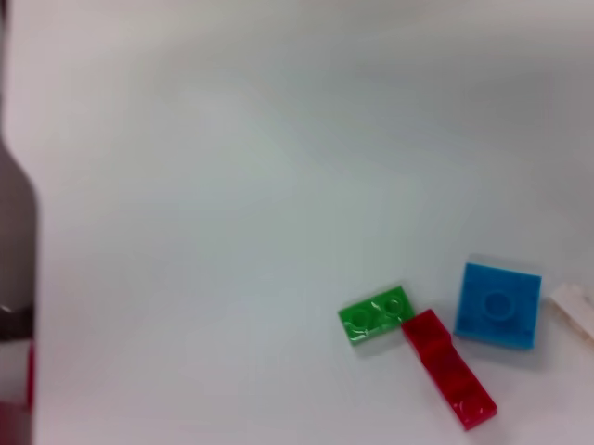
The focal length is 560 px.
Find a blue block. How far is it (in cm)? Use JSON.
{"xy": [497, 310], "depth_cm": 23.9}
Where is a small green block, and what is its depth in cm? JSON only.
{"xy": [382, 312], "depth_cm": 24.8}
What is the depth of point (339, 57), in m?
0.310
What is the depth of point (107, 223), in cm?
29.1
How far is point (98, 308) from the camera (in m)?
0.274
